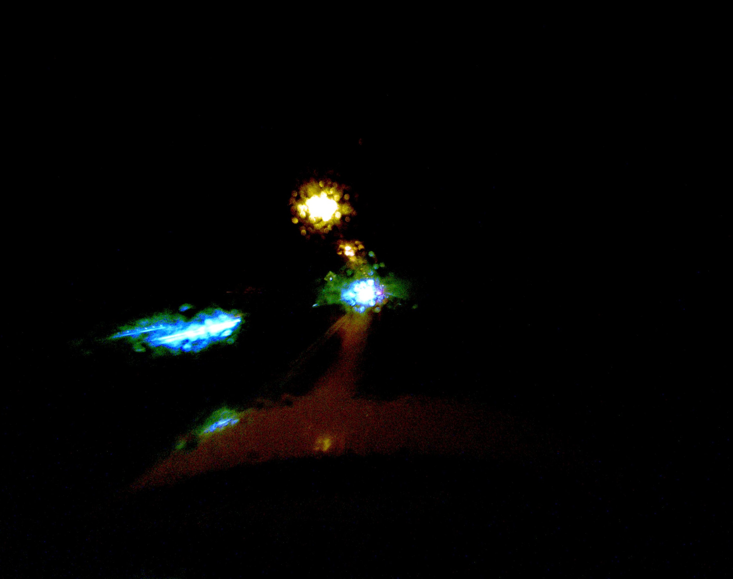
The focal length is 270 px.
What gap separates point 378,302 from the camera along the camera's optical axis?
37.3m

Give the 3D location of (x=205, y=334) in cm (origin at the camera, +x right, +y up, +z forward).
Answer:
(-337, -93, 556)

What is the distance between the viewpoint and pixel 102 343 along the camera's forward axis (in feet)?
22.1

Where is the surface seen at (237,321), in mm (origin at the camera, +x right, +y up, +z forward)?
(-2889, -726, 5921)

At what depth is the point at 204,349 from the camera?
5.53m

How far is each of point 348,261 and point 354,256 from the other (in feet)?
29.7

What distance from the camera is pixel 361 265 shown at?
126 feet

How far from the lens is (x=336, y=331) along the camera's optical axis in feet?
33.0

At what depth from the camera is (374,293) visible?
3738cm

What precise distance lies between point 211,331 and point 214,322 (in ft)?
0.62

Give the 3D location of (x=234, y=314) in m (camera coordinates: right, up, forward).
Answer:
(-2.93, -0.56, 5.87)

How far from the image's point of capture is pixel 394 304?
85.6ft

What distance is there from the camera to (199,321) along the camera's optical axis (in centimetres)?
554

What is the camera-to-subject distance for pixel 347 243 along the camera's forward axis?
69.0 feet
